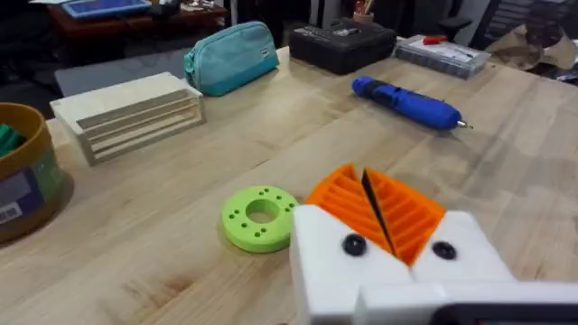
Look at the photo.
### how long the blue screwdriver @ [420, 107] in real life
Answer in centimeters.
22.0 centimeters

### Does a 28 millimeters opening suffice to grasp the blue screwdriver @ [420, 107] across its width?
no

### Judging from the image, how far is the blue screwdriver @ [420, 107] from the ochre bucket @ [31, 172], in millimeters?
543 millimeters

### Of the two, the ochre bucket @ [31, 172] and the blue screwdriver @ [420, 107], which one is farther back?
the blue screwdriver

